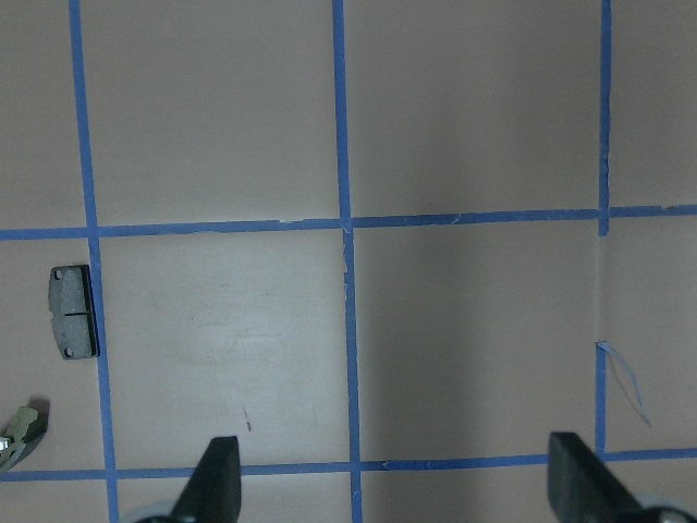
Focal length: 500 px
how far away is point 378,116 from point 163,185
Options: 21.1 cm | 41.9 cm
21.1 cm
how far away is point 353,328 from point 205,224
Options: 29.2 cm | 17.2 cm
17.2 cm
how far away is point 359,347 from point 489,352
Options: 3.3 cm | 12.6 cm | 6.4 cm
12.6 cm
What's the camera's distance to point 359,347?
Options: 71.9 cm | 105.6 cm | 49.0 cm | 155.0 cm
49.0 cm
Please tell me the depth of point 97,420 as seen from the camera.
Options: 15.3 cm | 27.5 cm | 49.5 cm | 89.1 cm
49.5 cm
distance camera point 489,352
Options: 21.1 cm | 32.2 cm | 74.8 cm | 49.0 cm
49.0 cm
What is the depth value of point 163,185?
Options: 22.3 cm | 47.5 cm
47.5 cm
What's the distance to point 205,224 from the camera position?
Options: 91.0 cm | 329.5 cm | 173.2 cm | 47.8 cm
47.8 cm
